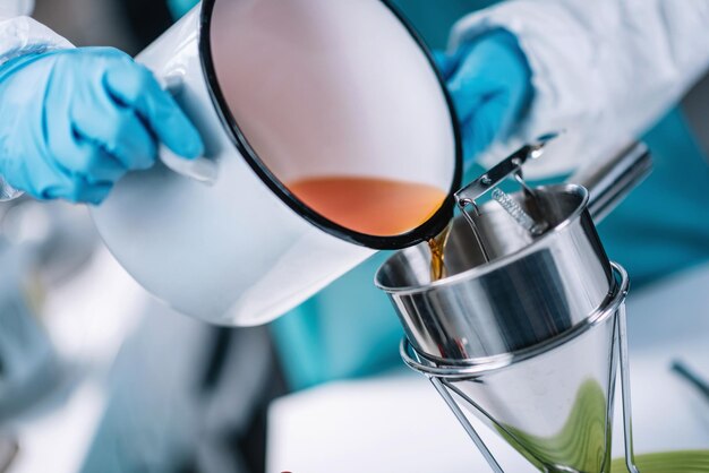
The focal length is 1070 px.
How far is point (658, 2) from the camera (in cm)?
104.1
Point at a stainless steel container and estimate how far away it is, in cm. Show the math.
Position in the image: (503, 282)
Endpoints: (401, 316), (600, 243)
Size in the image = √((600 - 401)² + (316 - 243)²) = 212 px
Physical size ≈ 13.1 cm
Distance from the camera = focal length × physical size / size in the image = 1070 × 13.1 / 212 = 66.1 cm
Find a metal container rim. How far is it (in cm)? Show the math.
Position in the image: (523, 353)
Endpoints: (412, 369), (625, 297)
Size in the image = √((625 - 412)² + (369 - 297)²) = 225 px
Physical size ≈ 14.1 cm
Distance from the camera = focal length × physical size / size in the image = 1070 × 14.1 / 225 = 67.1 cm
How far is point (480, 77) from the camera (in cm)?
97.1
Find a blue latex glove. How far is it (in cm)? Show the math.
Position in the image: (487, 87)
Endpoints: (479, 153), (493, 31)
Size in the image = √((493 - 479)² + (153 - 31)²) = 123 px
Physical size ≈ 11.3 cm
Distance from the camera = focal length × physical size / size in the image = 1070 × 11.3 / 123 = 98.3 cm
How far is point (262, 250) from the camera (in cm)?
68.3
